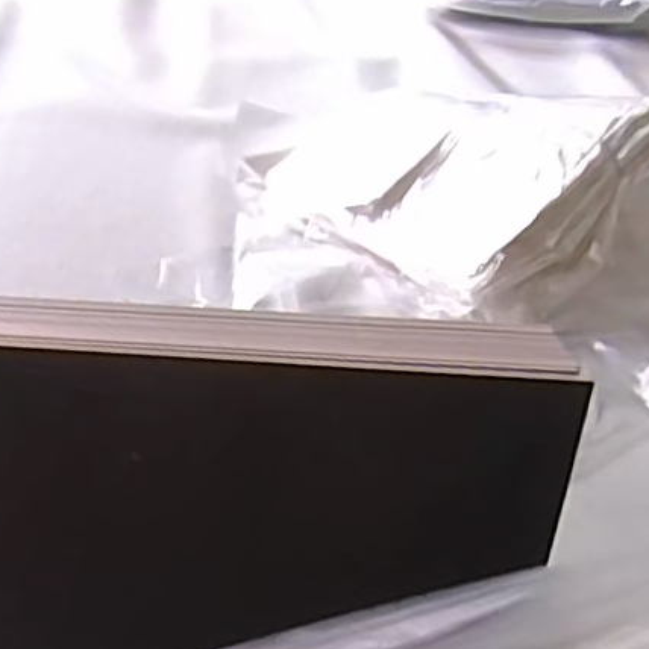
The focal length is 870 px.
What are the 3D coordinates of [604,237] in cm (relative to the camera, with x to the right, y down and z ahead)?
(20.5, -6.2, 68.1)

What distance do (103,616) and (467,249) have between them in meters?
0.417

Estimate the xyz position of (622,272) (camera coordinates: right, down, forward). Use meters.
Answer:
(0.225, -0.037, 0.698)

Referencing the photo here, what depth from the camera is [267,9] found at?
1.008m

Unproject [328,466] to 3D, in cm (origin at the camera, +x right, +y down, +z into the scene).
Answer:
(0.1, 5.3, 32.1)

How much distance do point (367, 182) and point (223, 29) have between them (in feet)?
1.159

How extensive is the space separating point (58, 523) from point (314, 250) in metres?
0.388

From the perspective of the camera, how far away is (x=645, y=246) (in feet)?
2.309

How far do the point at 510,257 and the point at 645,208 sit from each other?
13.4 cm

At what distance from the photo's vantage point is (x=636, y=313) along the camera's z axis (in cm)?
68.2

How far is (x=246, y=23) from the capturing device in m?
0.977

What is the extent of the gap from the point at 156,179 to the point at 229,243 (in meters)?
0.113

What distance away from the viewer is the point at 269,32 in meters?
0.972

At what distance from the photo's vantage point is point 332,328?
1.106 ft

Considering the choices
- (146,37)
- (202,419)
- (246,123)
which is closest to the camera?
(202,419)

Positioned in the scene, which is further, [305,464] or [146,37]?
[146,37]

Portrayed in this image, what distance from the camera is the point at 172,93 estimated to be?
845mm

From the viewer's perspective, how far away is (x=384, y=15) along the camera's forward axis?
3.373 ft

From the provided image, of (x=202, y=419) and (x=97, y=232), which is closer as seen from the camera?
(x=202, y=419)

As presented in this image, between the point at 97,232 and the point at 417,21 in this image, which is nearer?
the point at 97,232

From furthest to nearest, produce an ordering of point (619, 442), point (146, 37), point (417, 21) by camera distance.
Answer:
point (417, 21)
point (146, 37)
point (619, 442)

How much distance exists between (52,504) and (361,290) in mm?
356

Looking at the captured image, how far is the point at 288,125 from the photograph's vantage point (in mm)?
758
